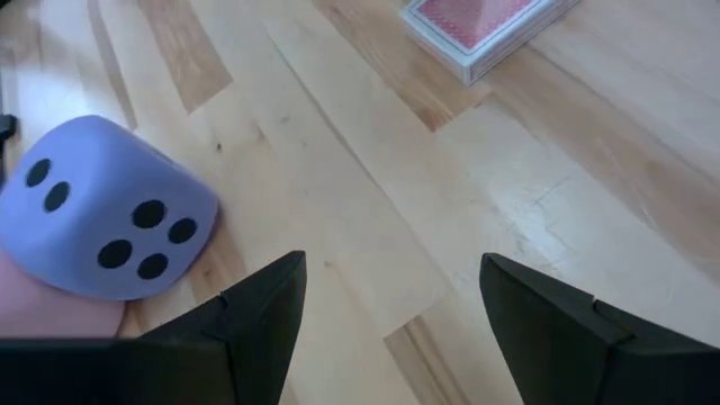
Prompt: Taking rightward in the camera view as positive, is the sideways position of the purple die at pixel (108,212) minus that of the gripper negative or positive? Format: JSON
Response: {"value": "negative"}

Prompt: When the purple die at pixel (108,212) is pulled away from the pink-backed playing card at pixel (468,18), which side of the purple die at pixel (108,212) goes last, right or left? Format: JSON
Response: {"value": "right"}

